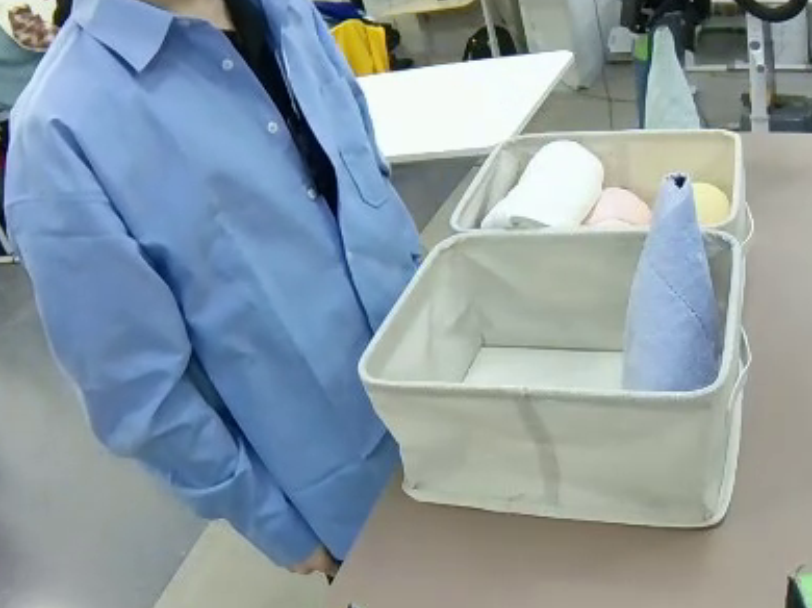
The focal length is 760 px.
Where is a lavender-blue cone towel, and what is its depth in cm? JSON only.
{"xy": [673, 288], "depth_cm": 57.9}
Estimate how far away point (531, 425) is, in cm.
54.3
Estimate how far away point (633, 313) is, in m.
0.599
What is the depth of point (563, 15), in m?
3.672
